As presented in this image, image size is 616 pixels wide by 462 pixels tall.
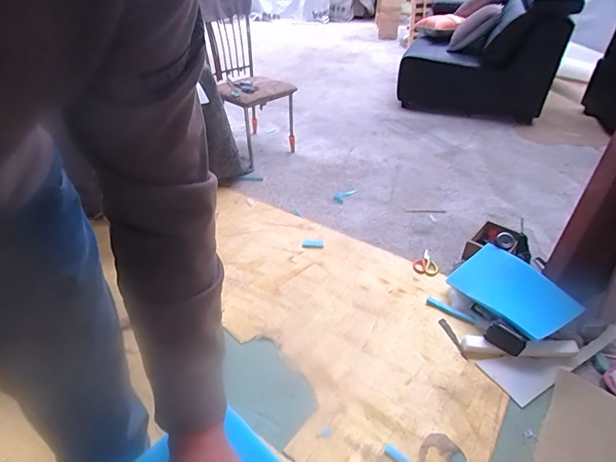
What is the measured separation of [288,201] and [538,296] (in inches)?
49.78

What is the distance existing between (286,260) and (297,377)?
526 millimetres

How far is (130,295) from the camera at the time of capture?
1.205 ft

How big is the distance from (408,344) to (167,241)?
112.4 centimetres

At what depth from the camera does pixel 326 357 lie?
1.27 meters

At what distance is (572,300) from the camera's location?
3.859 ft

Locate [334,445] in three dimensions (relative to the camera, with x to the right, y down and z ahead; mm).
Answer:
(73, 587, 1038)

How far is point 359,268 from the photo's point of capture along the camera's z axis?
5.336 ft

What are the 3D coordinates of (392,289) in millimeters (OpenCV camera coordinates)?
(327, 228, 1478)

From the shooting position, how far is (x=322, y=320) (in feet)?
4.54

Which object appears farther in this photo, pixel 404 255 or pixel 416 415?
pixel 404 255

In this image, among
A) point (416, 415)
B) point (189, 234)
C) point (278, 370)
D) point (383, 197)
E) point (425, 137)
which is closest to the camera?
point (189, 234)

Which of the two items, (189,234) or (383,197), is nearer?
(189,234)

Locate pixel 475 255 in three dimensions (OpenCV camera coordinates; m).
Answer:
(0.658, 0.096, 1.488)

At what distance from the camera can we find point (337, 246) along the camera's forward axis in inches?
69.11

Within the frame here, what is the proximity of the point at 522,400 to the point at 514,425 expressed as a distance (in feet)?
0.28

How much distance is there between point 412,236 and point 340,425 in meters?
0.95

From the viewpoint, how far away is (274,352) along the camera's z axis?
4.254ft

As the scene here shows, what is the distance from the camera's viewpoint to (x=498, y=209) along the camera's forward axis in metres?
1.83

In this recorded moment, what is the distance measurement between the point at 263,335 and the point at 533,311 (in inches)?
35.83

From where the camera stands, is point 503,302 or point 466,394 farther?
point 503,302

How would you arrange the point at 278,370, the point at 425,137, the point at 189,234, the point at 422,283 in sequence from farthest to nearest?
1. the point at 425,137
2. the point at 422,283
3. the point at 278,370
4. the point at 189,234

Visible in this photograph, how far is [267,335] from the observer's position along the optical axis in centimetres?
135.7
